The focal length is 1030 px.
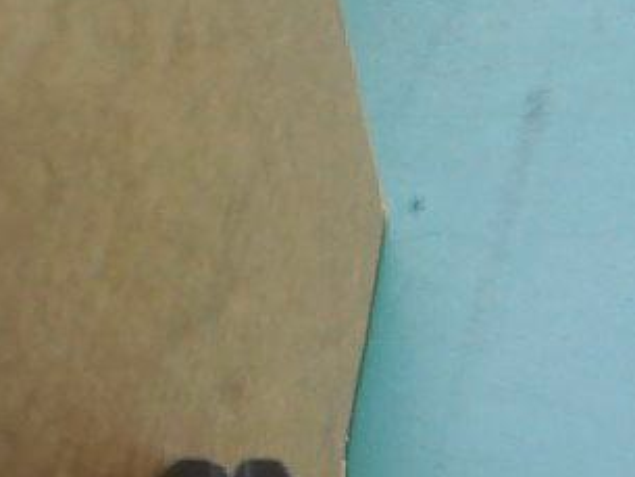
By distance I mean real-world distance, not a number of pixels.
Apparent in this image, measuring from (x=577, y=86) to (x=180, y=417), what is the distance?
0.17 metres

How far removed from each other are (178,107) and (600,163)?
164 mm

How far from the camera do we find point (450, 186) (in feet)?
0.83

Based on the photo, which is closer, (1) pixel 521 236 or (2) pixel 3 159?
(2) pixel 3 159

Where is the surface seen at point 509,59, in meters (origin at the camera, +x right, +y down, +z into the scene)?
(0.047, -0.044, 0.264)

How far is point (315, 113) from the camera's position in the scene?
16.4 cm

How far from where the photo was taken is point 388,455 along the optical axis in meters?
0.23

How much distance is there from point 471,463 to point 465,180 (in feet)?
0.22

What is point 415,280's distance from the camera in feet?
0.81

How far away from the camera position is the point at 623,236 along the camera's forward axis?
0.24 m

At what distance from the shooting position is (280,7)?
137 millimetres

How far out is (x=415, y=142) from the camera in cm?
25.9

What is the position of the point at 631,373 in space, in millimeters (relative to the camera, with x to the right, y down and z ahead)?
(68, 30, 234)

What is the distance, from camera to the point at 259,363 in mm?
154

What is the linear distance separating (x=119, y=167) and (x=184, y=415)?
0.04 m

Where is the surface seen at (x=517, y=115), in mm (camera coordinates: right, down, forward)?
(48, -30, 258)

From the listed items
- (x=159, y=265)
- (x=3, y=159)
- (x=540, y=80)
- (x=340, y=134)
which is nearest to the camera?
(x=3, y=159)

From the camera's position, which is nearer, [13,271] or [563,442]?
[13,271]

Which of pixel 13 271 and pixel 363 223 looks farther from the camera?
pixel 363 223

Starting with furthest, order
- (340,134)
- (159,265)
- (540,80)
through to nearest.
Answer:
(540,80) > (340,134) > (159,265)

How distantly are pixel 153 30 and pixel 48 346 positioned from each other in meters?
0.03

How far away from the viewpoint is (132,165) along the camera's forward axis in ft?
0.33

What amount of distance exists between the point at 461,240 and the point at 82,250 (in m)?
0.17
